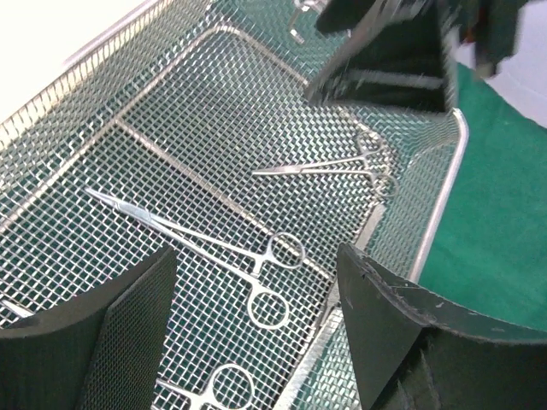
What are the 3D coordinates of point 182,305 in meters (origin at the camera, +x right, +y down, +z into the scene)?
(-0.061, 0.067, 0.242)

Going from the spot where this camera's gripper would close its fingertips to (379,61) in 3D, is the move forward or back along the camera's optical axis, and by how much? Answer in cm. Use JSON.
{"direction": "forward", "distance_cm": 2.6}

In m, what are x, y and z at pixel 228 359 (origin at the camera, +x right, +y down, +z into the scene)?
(-0.030, 0.101, 0.240)

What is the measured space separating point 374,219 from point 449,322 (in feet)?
0.843

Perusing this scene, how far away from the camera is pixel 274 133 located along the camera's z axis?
1.036ft

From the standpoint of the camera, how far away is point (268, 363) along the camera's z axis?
254 millimetres

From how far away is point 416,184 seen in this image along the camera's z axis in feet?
1.050

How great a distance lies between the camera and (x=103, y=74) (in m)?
0.240

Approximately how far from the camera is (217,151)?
0.289 meters

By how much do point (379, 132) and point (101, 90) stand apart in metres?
0.249

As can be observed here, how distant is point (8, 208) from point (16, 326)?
0.622 feet

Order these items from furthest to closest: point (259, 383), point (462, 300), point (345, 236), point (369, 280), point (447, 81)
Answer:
point (462, 300)
point (345, 236)
point (259, 383)
point (447, 81)
point (369, 280)

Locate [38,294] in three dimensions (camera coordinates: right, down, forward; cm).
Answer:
(-13.8, 5.3, 21.0)

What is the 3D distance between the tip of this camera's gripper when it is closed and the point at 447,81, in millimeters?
115

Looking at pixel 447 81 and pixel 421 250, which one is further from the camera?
pixel 421 250

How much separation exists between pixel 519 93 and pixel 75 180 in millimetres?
572

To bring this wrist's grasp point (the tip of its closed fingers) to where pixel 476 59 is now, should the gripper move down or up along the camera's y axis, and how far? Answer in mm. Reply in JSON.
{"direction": "up", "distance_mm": 87}

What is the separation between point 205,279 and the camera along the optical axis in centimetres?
25.1

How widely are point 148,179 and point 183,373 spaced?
132 mm

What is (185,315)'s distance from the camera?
240 mm

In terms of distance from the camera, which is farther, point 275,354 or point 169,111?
point 169,111

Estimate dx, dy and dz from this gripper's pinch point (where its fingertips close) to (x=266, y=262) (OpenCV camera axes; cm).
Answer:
(0.1, 2.3, 12.4)

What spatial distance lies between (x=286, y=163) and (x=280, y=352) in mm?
148

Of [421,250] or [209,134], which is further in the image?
[209,134]

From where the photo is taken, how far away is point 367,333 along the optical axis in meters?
0.110

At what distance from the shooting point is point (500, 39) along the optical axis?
0.521 feet

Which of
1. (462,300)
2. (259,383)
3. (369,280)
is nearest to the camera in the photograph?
(369,280)
